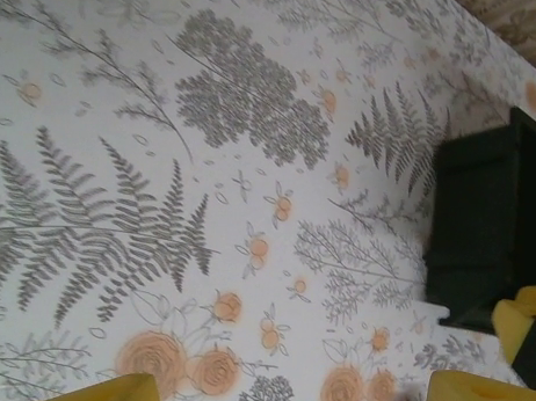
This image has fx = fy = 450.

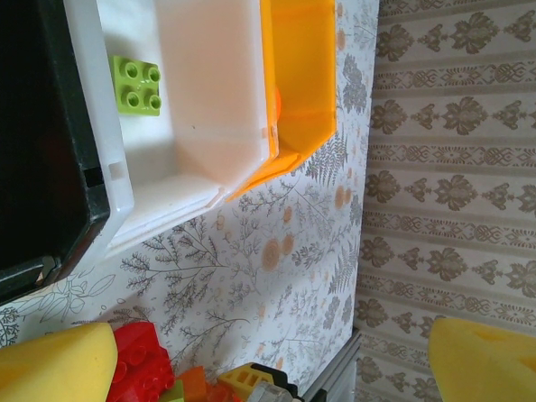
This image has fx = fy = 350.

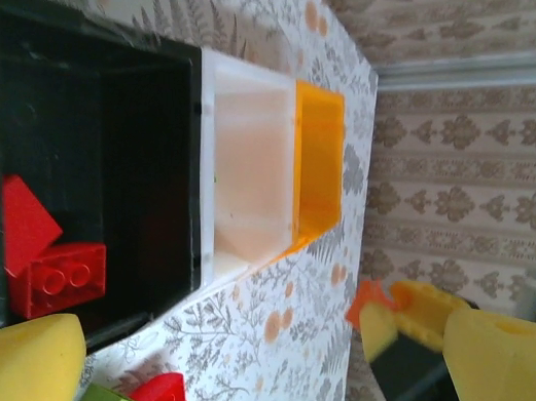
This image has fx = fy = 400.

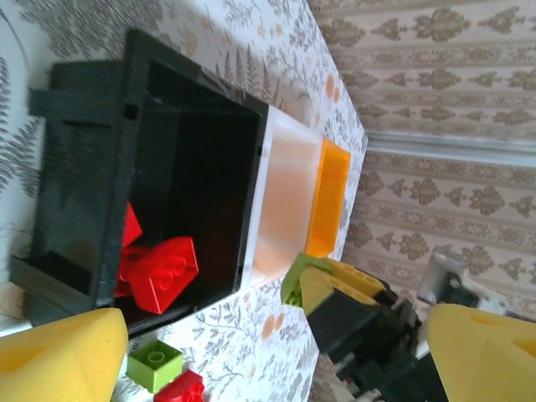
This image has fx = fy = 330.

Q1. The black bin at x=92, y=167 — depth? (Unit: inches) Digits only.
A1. 6

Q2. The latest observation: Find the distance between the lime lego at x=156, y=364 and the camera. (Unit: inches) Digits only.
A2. 10

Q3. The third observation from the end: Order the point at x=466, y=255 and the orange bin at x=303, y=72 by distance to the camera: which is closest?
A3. orange bin at x=303, y=72

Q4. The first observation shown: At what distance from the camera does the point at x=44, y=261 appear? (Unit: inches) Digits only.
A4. 9

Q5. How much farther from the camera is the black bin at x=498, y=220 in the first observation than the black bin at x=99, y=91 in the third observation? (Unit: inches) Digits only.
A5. 3

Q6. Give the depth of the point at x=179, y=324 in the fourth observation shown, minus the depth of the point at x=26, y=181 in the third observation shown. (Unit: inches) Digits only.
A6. 4

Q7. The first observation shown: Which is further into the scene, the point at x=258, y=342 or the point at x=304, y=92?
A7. point at x=304, y=92

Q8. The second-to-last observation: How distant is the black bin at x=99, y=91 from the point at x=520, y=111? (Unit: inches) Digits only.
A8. 30

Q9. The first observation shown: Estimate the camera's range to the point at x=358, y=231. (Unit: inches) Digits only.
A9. 14

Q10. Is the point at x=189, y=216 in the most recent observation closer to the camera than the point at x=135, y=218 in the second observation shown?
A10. no

